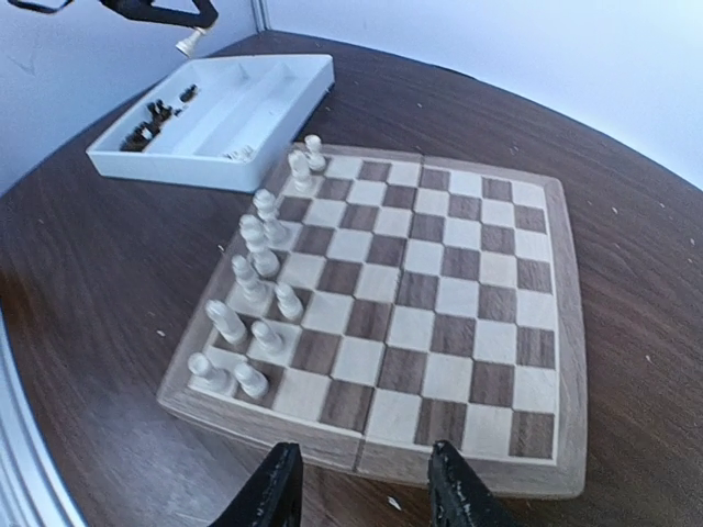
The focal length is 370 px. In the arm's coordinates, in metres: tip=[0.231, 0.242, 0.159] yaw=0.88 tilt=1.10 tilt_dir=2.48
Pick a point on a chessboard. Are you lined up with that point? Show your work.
Chessboard: pixel (428, 266)
Where the gripper would land if lowered straight down: (379, 492)
Gap right in the image ≈ 0.045 m
Gap up in the image ≈ 0.156 m
Image right, in the arm's axes = (cos(yaw), sin(yaw)) = (cos(0.88), sin(0.88)) = (0.637, 0.771)
Image up, in the arm's axes = (-sin(yaw), cos(yaw)) = (-0.771, 0.637)
Move = gap right · image right + gap up · image up = 0.045 · (0.637, 0.771) + 0.156 · (-0.771, 0.637) = (-0.092, 0.134) m
Target = tip + move = (0.231, 0.242) + (-0.092, 0.134) = (0.139, 0.376) m
Distance to move = √((-0.092)² + 0.134²) = 0.163 m
Lined up (within 0.02 m)? 0.163 ≥ 0.02, so no
